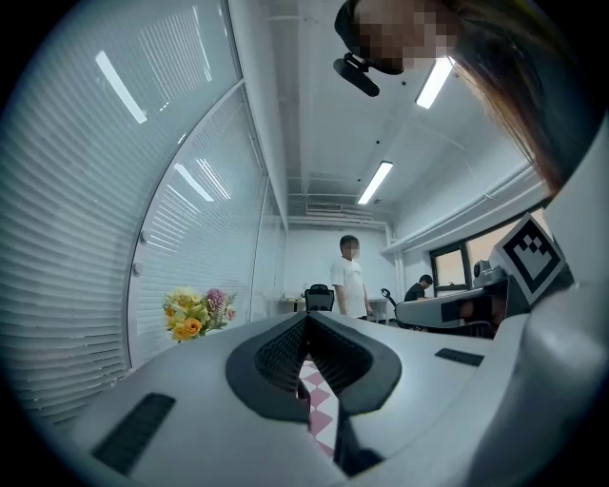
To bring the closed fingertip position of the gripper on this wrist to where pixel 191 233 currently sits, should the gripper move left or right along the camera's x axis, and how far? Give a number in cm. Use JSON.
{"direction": "left", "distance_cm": 50.4}

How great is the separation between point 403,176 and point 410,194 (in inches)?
26.48

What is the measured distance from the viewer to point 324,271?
11.527 ft

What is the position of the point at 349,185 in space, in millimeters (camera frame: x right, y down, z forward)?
(1016, -1349, 3149)

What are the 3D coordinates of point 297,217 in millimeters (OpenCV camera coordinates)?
(-217, -652, 3518)

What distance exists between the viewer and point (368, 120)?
170.1cm

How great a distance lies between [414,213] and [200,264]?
392.7 centimetres

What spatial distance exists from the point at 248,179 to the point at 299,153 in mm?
1725

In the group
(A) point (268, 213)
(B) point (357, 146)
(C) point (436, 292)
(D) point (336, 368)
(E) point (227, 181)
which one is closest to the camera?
(D) point (336, 368)

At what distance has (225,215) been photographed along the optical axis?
2.643ft

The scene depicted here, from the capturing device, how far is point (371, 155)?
2.31 metres

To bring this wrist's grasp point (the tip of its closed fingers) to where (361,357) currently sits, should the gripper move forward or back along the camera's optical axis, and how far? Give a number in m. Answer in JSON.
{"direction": "back", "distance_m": 0.054}

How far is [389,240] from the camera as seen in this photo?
11.539 feet

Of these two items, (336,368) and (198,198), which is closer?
(336,368)

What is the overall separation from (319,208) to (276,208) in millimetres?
1386

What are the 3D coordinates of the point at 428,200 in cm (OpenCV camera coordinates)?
(263.0, -93.4, 247.2)

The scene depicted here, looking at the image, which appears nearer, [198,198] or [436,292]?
[198,198]

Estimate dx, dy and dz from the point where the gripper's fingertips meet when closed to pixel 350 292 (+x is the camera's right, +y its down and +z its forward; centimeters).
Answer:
(47.8, 48.2, 137.9)

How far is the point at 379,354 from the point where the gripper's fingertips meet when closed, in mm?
65

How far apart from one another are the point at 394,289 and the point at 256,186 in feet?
13.25

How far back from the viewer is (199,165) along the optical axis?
518 millimetres

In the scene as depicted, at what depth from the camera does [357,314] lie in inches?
57.15

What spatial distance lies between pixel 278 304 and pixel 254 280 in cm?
164.8

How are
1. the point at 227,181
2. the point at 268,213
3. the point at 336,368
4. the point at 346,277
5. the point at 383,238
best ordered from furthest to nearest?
1. the point at 383,238
2. the point at 268,213
3. the point at 346,277
4. the point at 227,181
5. the point at 336,368

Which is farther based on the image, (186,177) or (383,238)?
(383,238)

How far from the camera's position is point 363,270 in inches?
140.54

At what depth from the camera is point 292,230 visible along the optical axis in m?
3.69
